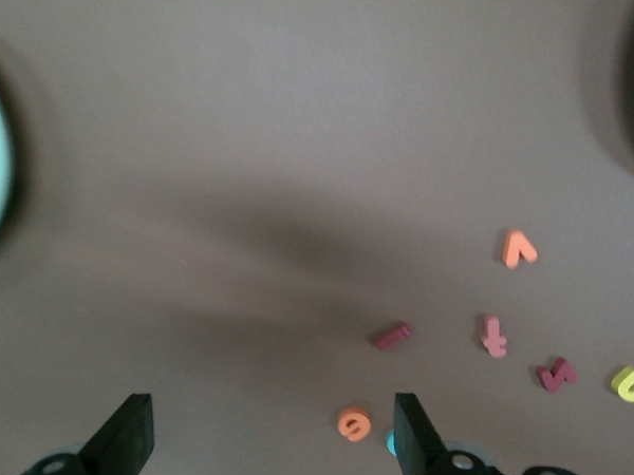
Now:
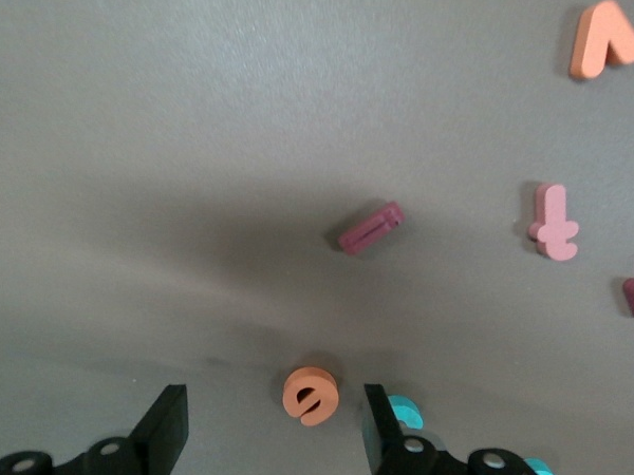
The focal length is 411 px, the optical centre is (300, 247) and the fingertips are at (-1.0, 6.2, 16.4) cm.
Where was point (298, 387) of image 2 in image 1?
[347, 418]
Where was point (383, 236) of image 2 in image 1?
[399, 341]
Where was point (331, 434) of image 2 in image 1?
[365, 447]
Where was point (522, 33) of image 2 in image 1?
[476, 240]
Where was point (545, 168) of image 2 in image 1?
[487, 307]
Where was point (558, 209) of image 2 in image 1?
[495, 330]
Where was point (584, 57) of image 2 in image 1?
[508, 255]
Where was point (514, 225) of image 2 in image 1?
[471, 335]
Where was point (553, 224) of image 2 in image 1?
[492, 337]
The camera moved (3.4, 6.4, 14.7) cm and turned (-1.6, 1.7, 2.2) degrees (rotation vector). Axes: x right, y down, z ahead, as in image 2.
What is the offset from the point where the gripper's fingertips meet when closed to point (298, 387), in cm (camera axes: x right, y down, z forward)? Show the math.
Same point in image 1: (347, 418)
Lens distortion: small
Corrected for the turn = (347, 418) rotated by (1.6, -1.7, -2.2) degrees = (340, 403)
Parallax in x = 340 - 298 = 42 px
Pixels from centre = 340 - 300 = 40 px
Depth = (focal length · move right - pixels from centre · move ahead) / parallax = (411 · 3.4 - 40 · 14.7) / 42 = (1397.4 - 588) / 42 = 809.4 / 42 = 19.3 cm
Right of the camera = (x - centre x) · depth / focal length = (298 - 300) · 19.3 / 411 = -0.1 cm
Down from the camera = (y - centre y) · depth / focal length = (387 - 247) · 19.3 / 411 = 6.6 cm
From the fingertips = (right, down, depth) - fingertips = (-0.1, 6.6, 19.3) - (-1.0, 6.2, 16.4) = (0.9, 0.4, 2.9) cm
Between the fingers? no
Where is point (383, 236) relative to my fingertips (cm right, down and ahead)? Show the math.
Same point in image 1: (399, 341)
Lens distortion: small
Corrected for the turn = (399, 341) rotated by (1.6, -1.7, -2.2) degrees = (389, 325)
Parallax in y = 325 - 236 = 89 px
Pixels from centre = 325 - 247 = 78 px
Depth = (focal length · move down - pixels from centre · move ahead) / parallax = (411 · 6.4 - 78 · 14.7) / 89 = (2630.4 - 1146.6) / 89 = 1483.8 / 89 = 16.7 cm
Right of the camera = (x - centre x) · depth / focal length = (383 - 300) · 16.7 / 411 = 3.4 cm
Down from the camera = (y - centre y) · depth / focal length = (236 - 247) · 16.7 / 411 = -0.4 cm
From the fingertips = (right, down, depth) - fingertips = (3.4, -0.4, 16.7) - (-1.0, 6.2, 16.4) = (4.4, -6.6, 0.3) cm
Between the fingers? no
